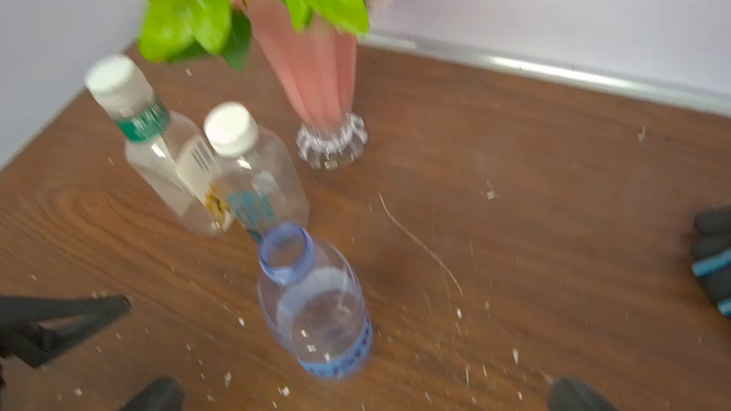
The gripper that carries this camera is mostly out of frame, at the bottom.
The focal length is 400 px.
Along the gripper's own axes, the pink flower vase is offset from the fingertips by 0.04 metres to the left, 0.01 metres up and 0.30 metres forward.
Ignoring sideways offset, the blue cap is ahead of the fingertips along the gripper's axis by 0.12 metres.
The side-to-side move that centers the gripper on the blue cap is 0.04 metres to the left.
